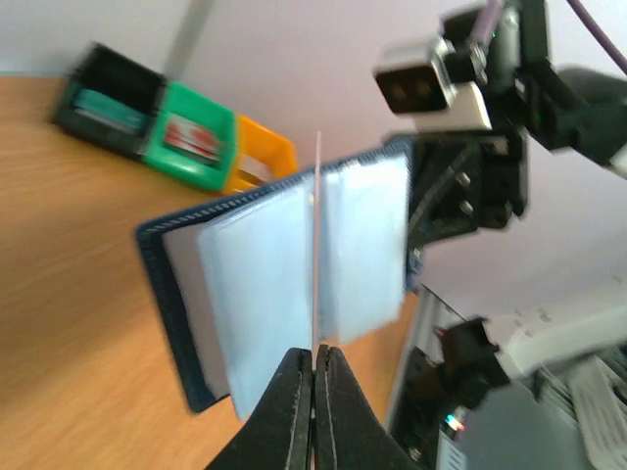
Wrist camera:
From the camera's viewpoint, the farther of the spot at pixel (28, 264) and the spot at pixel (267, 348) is the spot at pixel (28, 264).
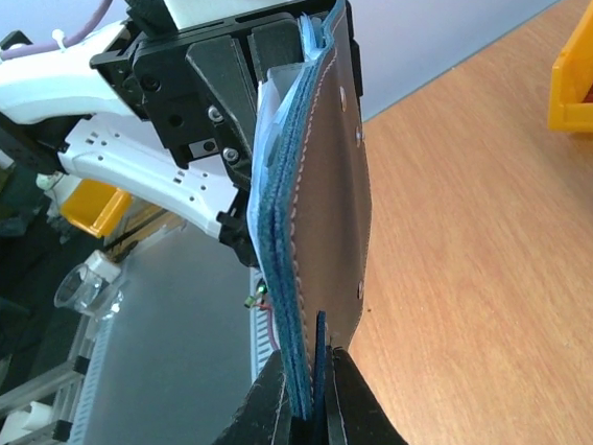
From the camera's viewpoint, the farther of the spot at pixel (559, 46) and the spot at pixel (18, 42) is the spot at pixel (559, 46).
